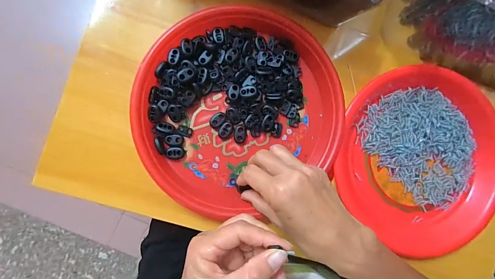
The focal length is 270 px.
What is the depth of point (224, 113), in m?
0.305
